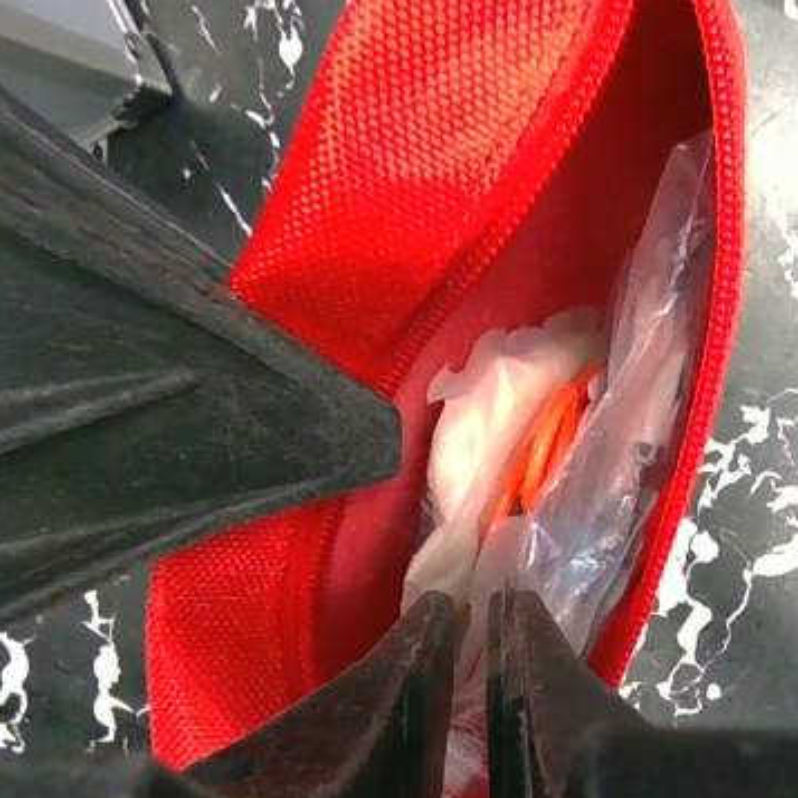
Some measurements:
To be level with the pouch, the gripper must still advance 3.9 centimeters.
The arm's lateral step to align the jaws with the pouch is 0.6 centimeters to the right.
